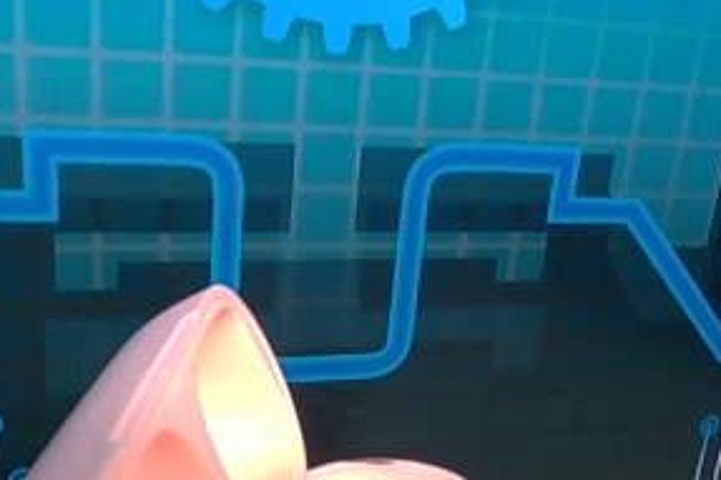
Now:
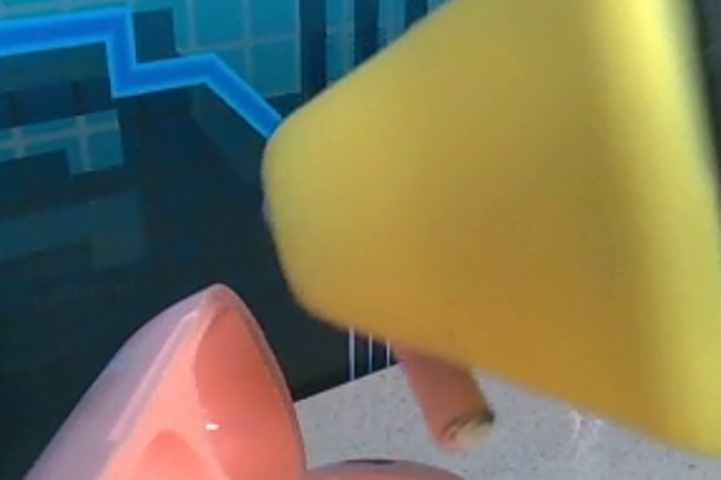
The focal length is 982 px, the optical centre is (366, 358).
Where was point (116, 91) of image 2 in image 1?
[551, 217]
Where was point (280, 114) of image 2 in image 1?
[682, 262]
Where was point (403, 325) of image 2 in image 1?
moved
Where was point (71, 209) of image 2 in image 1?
[487, 311]
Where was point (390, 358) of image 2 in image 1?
out of view
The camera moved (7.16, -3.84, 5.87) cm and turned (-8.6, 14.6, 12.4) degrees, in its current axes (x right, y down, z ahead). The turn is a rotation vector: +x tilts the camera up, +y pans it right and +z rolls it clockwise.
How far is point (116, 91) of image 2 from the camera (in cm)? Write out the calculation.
Same point in image 1: (551, 217)
Lens distortion: small
With the camera's turn undone = (551, 217) rotated by (8.6, -14.6, -12.4) degrees = (250, 54)
Parallax in x = 250 - 116 = 134 px
Pixels from centre = 250 - 366 = -116 px
Depth = (focal length × move right - pixels from centre × move ahead) / parallax = (982 × 7.16 - (-116) × 5.87) / 134 = (7031.12 - (-680.92)) / 134 = 7712.04 / 134 = 57.6 cm
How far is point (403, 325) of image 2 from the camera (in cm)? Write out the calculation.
Same point in image 1: it moved, so can't triangulate
Estimated depth ≈ 7.5 cm
